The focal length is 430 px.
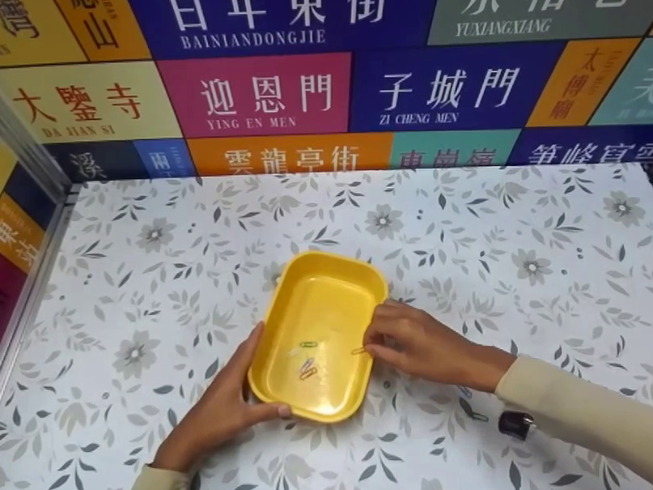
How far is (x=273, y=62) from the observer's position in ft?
2.17

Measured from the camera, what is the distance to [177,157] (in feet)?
2.72

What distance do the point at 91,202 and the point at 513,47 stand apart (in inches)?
31.39

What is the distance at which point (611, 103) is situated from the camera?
0.75 metres

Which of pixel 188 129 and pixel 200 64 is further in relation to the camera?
pixel 188 129

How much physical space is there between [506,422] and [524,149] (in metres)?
0.53

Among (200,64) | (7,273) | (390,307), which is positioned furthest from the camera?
(7,273)

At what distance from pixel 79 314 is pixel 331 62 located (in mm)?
587

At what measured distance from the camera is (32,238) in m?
0.81

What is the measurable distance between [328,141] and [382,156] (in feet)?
0.36

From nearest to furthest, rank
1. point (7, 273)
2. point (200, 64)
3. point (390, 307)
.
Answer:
point (390, 307) < point (200, 64) < point (7, 273)

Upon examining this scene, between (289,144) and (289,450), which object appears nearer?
(289,450)

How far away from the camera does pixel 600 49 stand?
0.66 metres

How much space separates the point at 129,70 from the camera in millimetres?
662

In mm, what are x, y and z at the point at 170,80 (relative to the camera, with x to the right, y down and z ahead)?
(-256, -270, 681)

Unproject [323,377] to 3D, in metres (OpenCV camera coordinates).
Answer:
(-0.005, 0.198, 0.643)

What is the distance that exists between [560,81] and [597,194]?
0.797 feet

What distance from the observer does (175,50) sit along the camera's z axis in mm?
633

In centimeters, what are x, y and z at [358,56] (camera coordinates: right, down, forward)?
(4.8, -28.6, 65.3)

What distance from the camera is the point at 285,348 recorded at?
661 mm

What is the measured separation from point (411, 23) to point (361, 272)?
364mm

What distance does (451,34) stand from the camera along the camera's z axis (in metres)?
0.63
